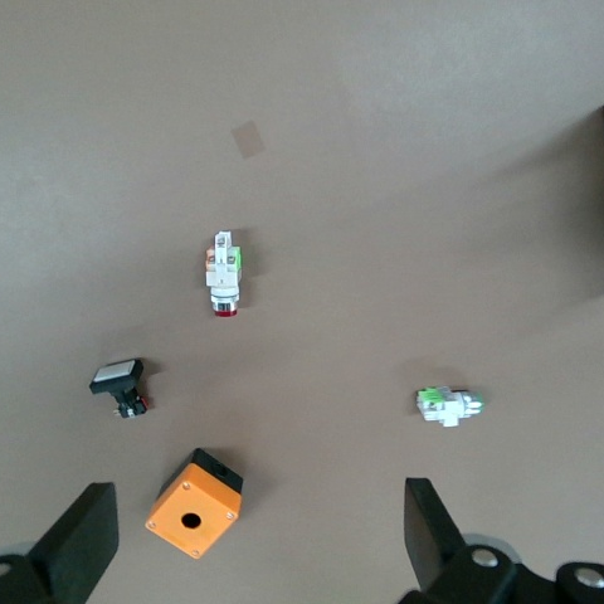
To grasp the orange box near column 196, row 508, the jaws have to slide left.
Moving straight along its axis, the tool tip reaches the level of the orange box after 33.6 cm.
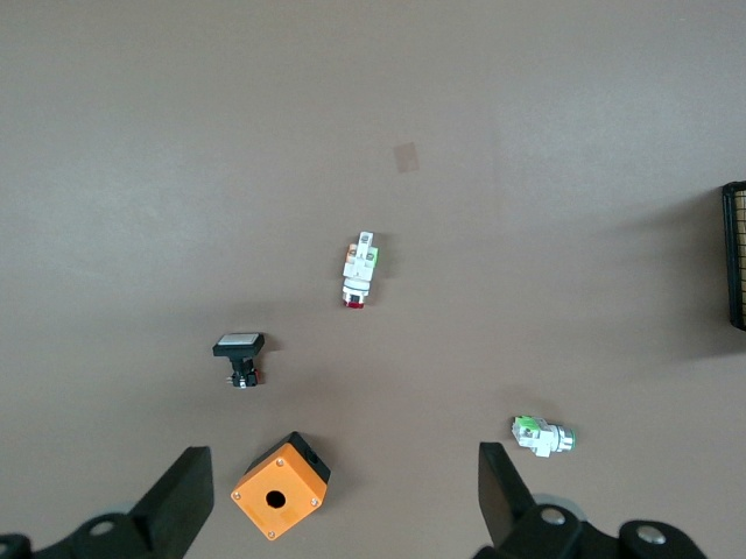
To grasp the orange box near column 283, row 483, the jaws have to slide left.
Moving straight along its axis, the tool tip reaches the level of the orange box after 30.7 cm.
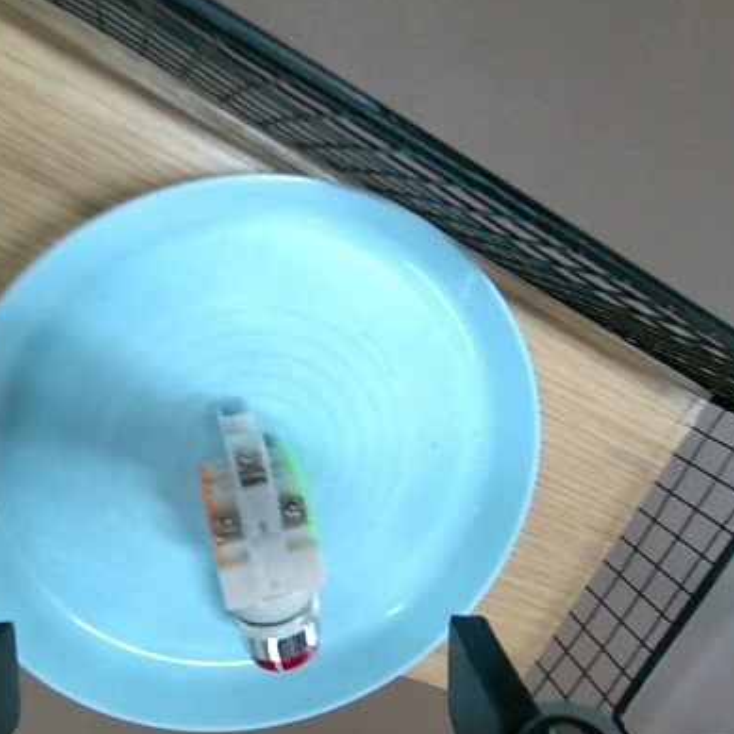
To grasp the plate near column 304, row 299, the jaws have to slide right.
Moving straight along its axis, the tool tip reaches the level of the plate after 6.8 cm.
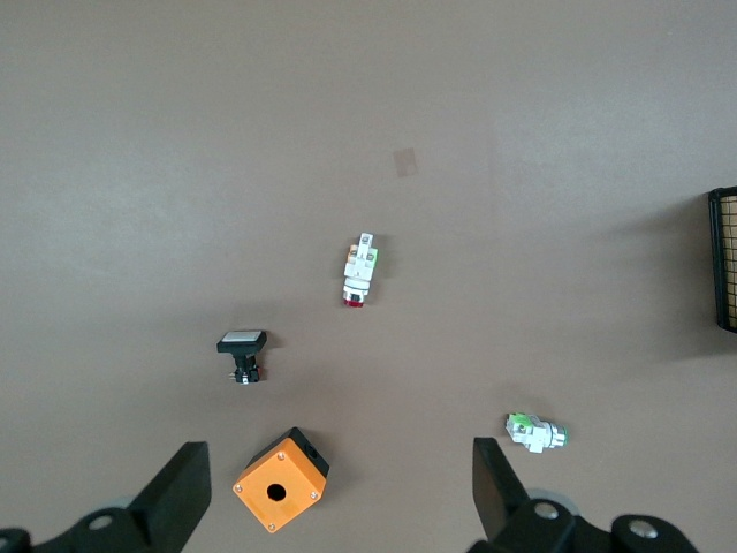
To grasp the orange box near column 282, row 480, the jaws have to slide left.
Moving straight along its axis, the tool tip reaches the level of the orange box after 31.5 cm.
